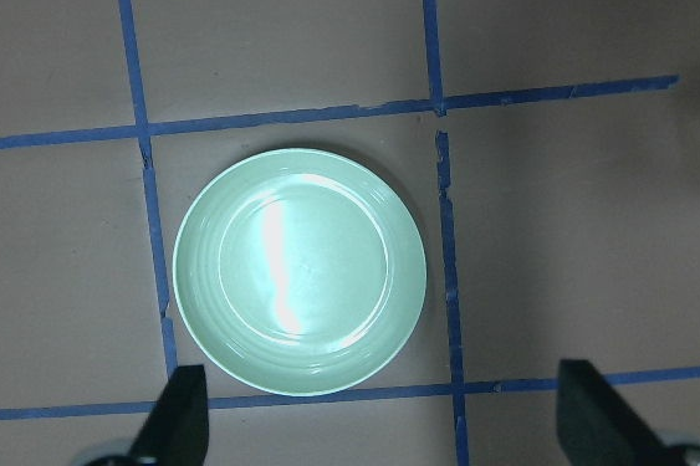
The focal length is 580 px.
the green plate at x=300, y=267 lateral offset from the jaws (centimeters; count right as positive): -4.0
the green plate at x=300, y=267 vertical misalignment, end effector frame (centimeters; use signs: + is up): -5.8
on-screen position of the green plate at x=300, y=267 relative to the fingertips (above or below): above
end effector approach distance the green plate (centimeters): 31.4
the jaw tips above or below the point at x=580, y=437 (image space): above
